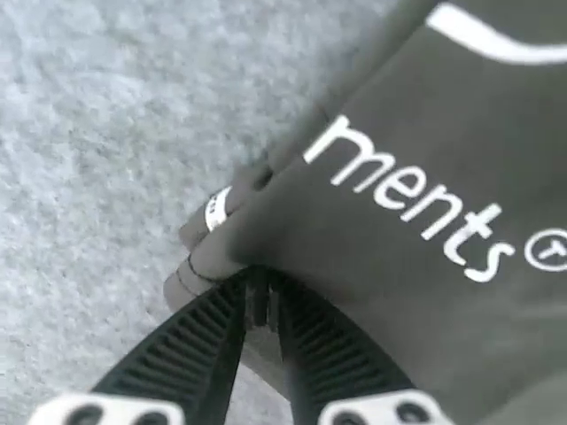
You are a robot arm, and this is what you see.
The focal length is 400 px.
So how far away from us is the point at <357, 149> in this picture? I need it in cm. 9.0
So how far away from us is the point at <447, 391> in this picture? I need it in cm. 12.0
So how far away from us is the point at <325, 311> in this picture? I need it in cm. 10.6
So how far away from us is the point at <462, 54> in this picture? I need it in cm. 8.0
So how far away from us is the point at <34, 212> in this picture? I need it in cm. 13.4
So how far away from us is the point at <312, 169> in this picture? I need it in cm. 9.5
